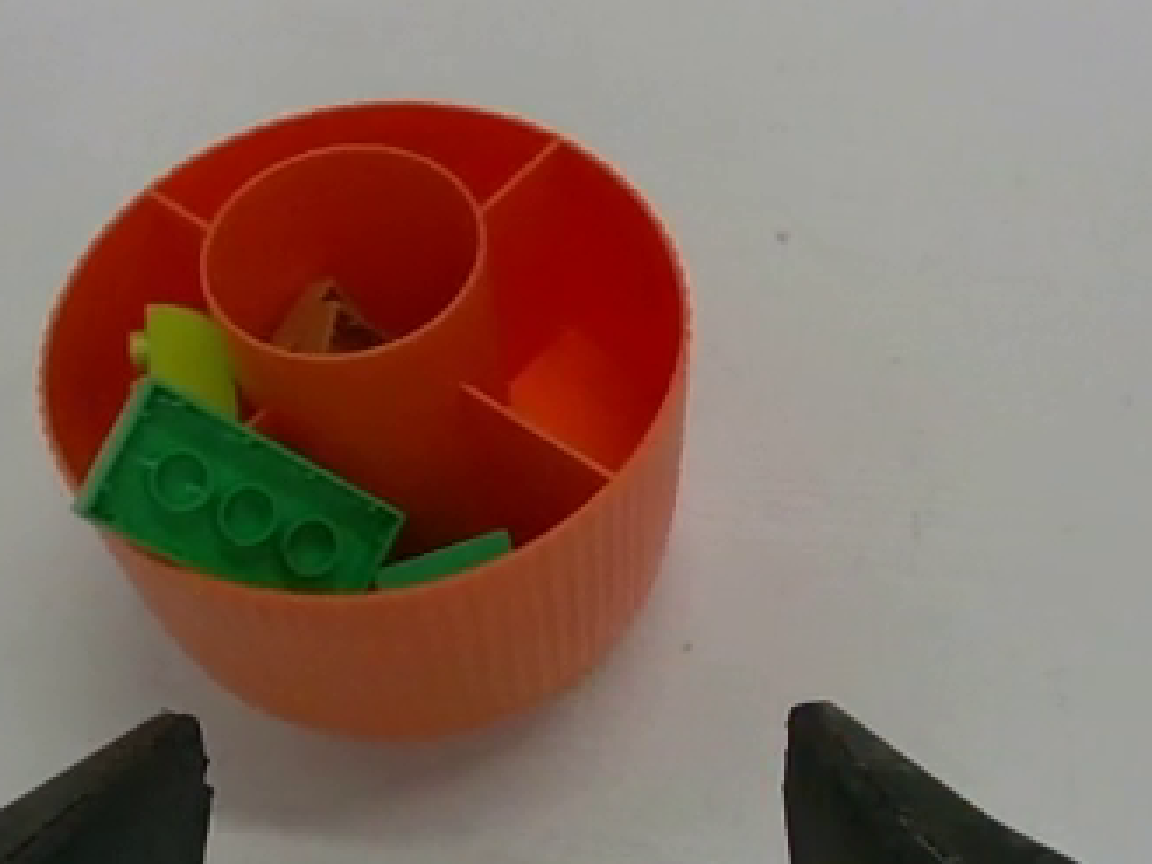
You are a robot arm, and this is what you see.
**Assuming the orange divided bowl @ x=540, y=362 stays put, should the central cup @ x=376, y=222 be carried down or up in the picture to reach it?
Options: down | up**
down

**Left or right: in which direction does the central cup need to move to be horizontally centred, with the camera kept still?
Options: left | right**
right

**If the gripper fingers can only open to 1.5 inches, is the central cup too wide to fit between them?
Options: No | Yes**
Yes

